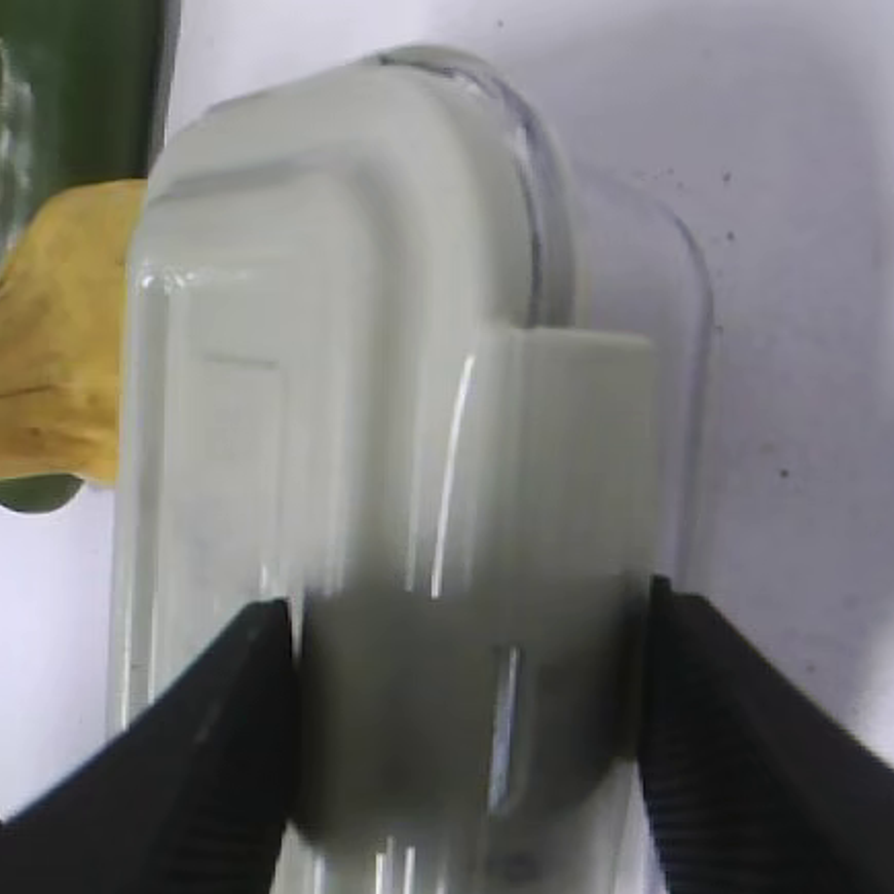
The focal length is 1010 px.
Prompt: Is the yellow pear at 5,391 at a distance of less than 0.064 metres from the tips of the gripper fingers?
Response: Nope.

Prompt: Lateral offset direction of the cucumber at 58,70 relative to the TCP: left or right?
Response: Left.

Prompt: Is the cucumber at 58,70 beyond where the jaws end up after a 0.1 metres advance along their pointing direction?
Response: Yep.

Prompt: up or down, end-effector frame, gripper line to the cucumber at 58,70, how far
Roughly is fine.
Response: Up: 0.06 metres.

